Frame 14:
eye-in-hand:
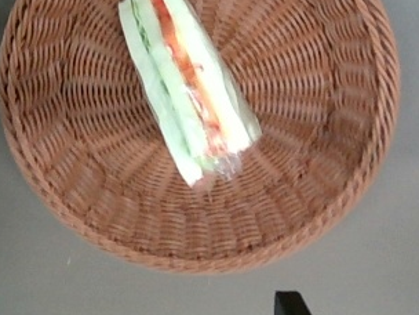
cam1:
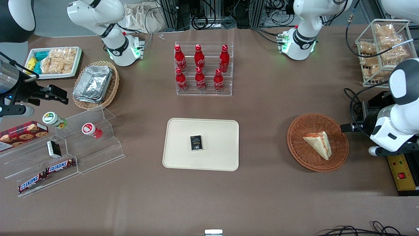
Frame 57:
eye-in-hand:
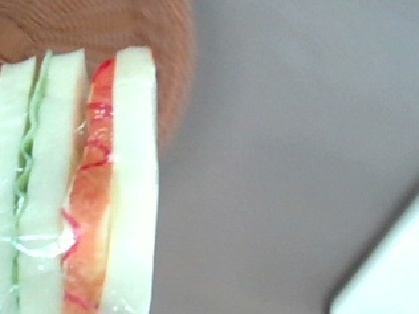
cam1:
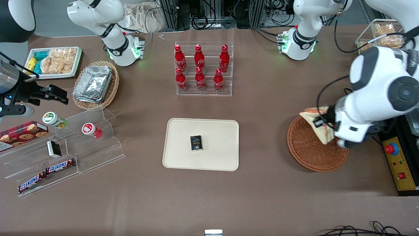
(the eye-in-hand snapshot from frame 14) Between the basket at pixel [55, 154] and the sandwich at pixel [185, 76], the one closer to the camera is the sandwich.
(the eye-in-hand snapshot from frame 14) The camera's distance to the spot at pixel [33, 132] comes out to 41.0 cm.
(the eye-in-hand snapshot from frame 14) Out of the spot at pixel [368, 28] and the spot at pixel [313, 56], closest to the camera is the spot at pixel [368, 28].
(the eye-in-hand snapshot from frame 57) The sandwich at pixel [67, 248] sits 12.2 cm from the camera.
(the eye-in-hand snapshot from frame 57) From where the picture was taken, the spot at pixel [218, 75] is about 44.5 cm away.
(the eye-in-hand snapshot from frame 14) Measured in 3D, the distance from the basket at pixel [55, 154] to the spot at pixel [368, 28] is 25.7 cm.
